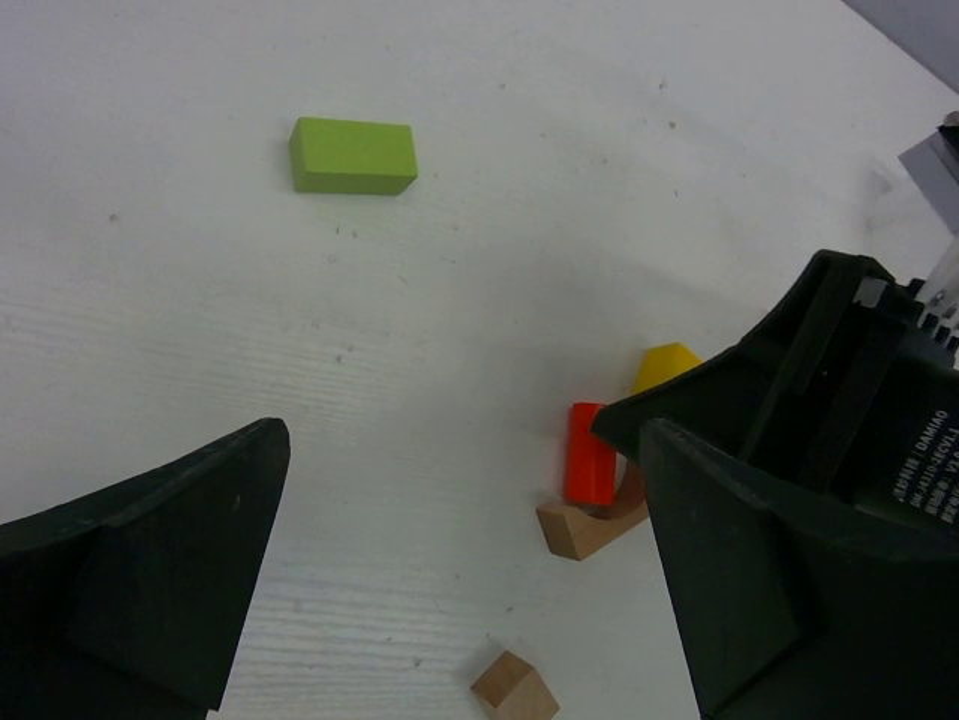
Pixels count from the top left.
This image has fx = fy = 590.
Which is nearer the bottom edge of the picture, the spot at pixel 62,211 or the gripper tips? the gripper tips
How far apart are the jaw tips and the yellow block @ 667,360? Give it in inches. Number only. 7.8
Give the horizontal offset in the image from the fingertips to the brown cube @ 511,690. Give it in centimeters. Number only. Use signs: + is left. -1.8
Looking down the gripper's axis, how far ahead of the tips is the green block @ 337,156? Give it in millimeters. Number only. 143
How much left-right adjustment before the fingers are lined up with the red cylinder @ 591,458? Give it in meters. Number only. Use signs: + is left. -0.059
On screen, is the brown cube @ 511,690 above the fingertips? no
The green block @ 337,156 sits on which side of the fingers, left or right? left
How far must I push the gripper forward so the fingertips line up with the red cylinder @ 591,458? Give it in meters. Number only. 0.077
